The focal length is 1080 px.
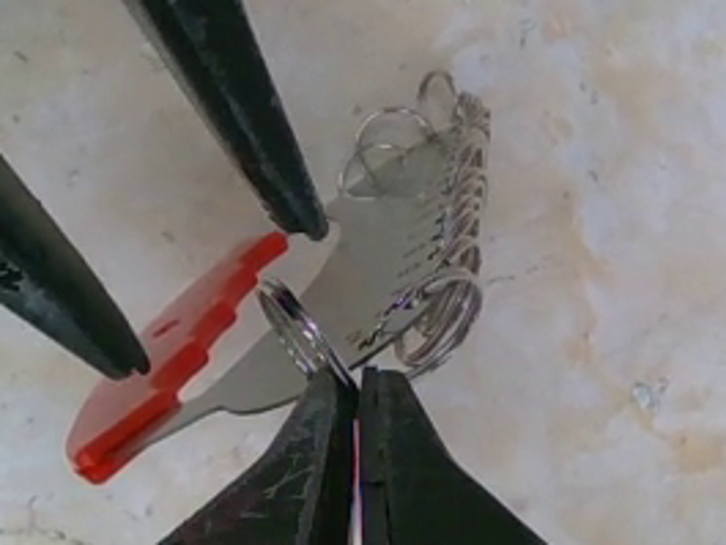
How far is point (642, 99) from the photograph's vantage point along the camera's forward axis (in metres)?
0.307

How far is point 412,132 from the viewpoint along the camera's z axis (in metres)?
0.293

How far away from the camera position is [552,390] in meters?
0.312

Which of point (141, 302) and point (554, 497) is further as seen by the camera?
point (554, 497)

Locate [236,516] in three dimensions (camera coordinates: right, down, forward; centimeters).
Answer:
(-1.1, 2.1, 9.2)

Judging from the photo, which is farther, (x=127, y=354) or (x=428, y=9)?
(x=428, y=9)

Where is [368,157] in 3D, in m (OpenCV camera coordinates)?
(0.002, -0.031, 0.289)

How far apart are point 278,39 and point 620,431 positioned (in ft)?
0.495

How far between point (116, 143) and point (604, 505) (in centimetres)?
17.5

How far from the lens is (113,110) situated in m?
0.277

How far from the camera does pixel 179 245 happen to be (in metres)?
0.284

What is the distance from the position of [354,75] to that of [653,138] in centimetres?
9.0

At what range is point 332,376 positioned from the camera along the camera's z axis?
5.38 inches

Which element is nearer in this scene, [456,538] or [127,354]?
[456,538]

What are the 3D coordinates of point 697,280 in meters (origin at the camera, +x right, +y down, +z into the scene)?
(0.100, 0.002, 0.318)

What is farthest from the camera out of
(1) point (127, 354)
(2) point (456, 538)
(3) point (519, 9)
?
(3) point (519, 9)

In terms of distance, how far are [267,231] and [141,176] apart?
0.118 ft

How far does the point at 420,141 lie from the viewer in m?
0.293

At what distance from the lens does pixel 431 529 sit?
0.089 meters

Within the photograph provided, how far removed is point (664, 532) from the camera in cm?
32.6

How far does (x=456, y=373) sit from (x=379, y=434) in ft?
0.633

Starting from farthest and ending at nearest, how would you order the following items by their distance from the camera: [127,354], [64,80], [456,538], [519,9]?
[519,9]
[64,80]
[127,354]
[456,538]

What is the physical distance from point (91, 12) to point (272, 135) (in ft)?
0.549
